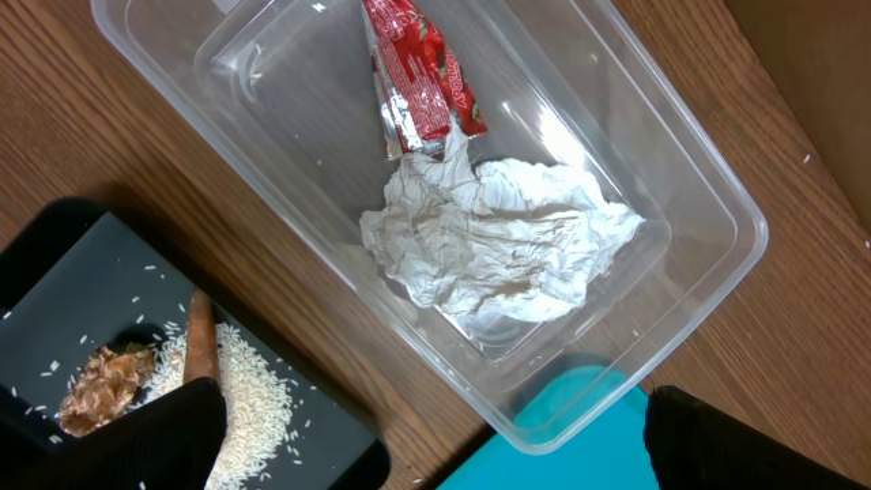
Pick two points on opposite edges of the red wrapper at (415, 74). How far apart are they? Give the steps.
Physical size ~ 5.4 cm
Edges: (375, 81), (458, 67)
Apparent size = sqrt((458 - 375)**2 + (81 - 67)**2) = 84 px
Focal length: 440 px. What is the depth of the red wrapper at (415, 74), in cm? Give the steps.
Depth = focal length * physical size / apparent size = 440 * 5.4 / 84 = 28.3 cm
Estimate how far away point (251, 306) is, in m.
0.313
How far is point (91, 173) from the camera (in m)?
0.289
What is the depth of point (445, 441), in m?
0.345
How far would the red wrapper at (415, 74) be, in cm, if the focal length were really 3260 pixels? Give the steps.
Depth = focal length * physical size / apparent size = 3260 * 5.4 / 84 = 209.6 cm
